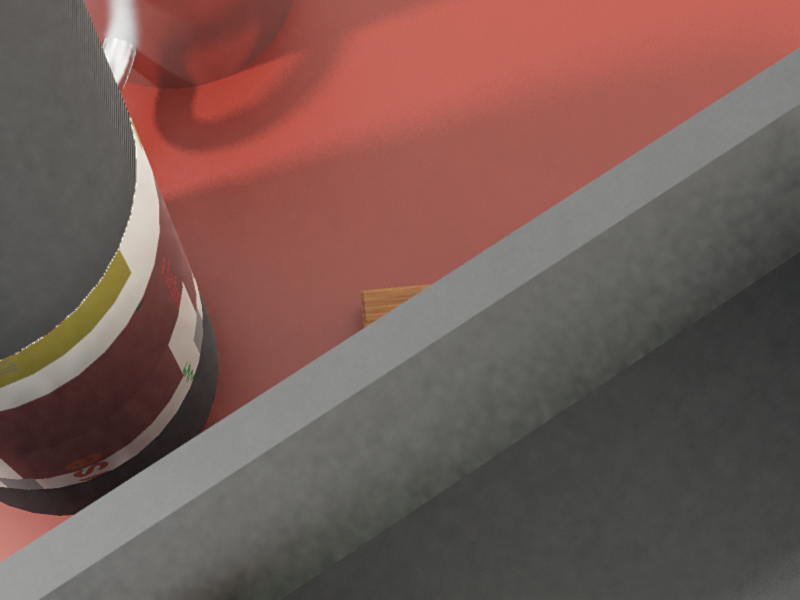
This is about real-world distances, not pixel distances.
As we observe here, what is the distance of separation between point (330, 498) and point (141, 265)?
0.073 metres

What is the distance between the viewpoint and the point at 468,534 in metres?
0.478

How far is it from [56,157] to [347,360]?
0.226 feet

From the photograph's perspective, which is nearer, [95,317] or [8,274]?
[8,274]

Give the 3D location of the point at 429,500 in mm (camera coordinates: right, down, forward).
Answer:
(9, 58, 481)

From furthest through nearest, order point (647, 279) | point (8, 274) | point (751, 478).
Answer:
point (751, 478)
point (647, 279)
point (8, 274)

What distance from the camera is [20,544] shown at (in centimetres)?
48.1

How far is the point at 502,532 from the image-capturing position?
47.8cm

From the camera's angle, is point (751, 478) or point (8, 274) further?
point (751, 478)

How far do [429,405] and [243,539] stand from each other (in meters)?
0.051

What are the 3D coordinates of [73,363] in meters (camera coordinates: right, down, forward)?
(-0.071, 0.014, 0.361)

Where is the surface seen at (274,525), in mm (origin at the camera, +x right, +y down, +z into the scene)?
(-29, 51, 379)

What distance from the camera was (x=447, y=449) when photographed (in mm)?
429

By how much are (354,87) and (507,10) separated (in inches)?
2.19

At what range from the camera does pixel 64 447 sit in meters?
0.409

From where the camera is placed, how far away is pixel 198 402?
471 mm

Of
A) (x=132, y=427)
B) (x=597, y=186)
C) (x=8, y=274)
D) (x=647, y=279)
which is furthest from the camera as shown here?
(x=132, y=427)

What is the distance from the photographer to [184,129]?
520 millimetres

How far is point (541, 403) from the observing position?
456mm

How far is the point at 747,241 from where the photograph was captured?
0.434 metres

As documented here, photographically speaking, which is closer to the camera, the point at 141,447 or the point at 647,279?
the point at 647,279

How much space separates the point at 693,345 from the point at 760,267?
0.031 meters

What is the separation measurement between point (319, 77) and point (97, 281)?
0.199 metres
